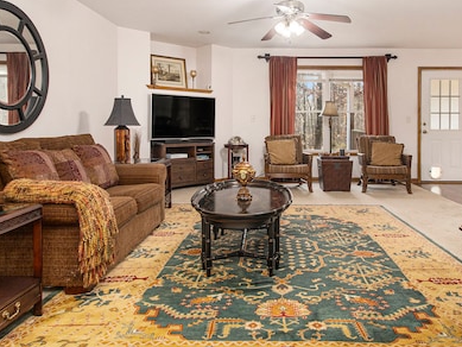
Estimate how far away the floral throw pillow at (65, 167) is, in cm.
305.9
